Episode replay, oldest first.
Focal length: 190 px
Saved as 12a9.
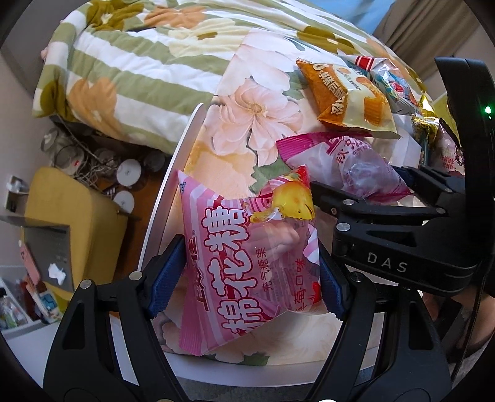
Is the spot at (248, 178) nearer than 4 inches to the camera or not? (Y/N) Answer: N
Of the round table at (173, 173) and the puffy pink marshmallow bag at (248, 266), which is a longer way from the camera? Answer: The round table, it's more distant.
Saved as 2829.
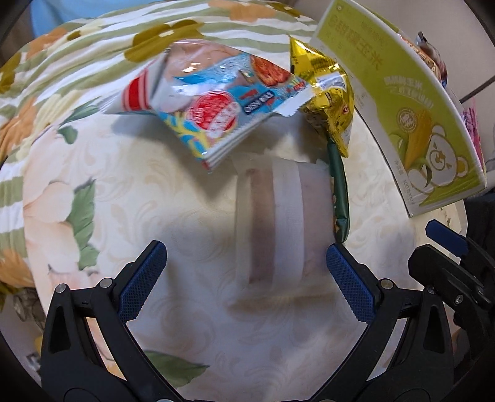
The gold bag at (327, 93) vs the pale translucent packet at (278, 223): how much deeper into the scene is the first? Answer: Just about 0.8 inches.
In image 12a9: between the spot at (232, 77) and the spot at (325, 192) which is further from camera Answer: Looks like the spot at (232, 77).
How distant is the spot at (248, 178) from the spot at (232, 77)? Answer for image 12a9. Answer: Best guess: 4.5 inches.
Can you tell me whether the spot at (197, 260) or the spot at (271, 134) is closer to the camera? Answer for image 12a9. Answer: Closer: the spot at (197, 260)
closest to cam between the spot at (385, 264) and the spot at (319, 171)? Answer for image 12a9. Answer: I'd say the spot at (385, 264).
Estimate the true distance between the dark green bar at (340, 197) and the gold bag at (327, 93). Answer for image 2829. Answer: Around 3.2 inches, point to point.
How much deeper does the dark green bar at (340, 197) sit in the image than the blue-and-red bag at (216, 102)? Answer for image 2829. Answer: Roughly 1.2 inches.
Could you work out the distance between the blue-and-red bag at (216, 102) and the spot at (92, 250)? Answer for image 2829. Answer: My estimate is 5.3 inches.
